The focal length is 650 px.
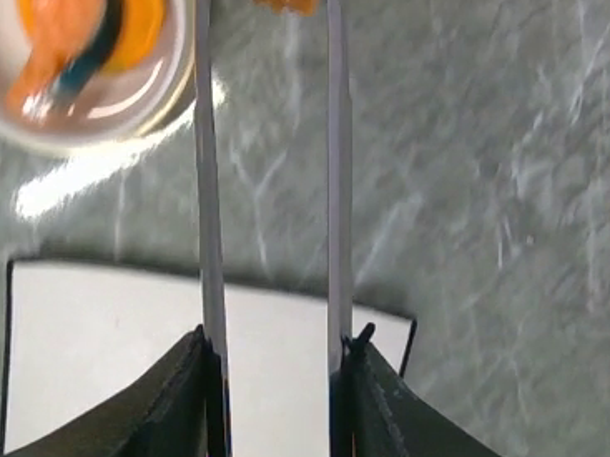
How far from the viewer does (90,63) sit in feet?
0.945

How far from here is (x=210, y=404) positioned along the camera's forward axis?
13.3cm

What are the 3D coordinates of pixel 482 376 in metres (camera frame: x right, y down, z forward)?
(0.106, 0.088, 0.382)

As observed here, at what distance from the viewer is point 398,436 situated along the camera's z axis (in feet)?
0.285

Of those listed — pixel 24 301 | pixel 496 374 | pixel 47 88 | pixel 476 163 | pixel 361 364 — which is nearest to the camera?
pixel 361 364

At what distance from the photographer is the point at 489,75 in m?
0.349

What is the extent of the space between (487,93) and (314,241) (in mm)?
121

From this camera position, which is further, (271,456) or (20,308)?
(271,456)

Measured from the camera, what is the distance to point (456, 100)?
35.0cm

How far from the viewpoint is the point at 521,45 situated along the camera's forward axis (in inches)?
13.65

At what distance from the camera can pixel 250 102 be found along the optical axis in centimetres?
34.3

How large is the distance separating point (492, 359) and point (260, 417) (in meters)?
0.141

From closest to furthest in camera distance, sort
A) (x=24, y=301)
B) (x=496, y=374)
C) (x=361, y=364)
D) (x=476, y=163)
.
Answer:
(x=361, y=364) → (x=24, y=301) → (x=476, y=163) → (x=496, y=374)

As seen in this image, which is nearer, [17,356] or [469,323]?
[17,356]

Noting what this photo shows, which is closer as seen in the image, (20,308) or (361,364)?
(361,364)

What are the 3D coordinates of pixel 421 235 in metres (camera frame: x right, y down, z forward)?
(0.065, 0.004, 0.363)

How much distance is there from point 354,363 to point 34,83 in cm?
21.9

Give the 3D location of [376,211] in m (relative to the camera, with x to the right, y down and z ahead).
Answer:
(0.039, -0.009, 0.359)

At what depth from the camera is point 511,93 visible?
0.351 metres

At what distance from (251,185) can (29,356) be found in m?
0.151

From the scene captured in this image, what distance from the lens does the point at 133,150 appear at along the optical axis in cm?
34.4

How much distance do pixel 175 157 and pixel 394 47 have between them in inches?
5.02

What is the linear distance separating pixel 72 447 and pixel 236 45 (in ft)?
0.927
